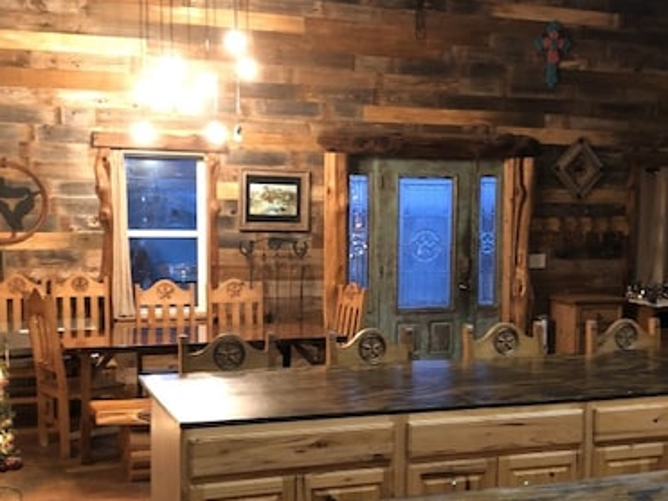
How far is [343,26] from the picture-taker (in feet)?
24.0

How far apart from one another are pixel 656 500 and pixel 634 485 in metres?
0.11

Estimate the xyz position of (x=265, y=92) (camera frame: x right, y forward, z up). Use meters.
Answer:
(-0.51, 7.13, 1.18)

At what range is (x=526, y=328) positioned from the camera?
25.4ft

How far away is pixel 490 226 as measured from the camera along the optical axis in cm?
788

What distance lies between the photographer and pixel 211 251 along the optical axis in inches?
276

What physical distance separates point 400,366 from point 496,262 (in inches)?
162

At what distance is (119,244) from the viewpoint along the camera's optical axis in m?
6.78

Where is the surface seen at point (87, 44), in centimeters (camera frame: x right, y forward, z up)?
(-174, 672, 145)

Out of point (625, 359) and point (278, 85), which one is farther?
point (278, 85)

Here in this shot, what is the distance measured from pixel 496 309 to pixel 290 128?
232cm

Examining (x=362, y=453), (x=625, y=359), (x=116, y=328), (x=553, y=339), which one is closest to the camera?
(x=362, y=453)

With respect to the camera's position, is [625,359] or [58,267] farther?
[58,267]

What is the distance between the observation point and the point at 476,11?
7.68 meters

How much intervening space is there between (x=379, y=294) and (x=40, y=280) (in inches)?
103

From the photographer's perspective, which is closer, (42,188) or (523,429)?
(523,429)

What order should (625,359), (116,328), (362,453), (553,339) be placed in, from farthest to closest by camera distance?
(553,339)
(116,328)
(625,359)
(362,453)

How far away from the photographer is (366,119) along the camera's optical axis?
7.42 m

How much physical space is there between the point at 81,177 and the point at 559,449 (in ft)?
14.5

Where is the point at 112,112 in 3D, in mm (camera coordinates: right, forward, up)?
(-1579, 6761, 978)

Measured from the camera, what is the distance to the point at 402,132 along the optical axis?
7.52 m

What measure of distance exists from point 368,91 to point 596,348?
11.6ft

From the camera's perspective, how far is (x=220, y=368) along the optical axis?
3800 mm
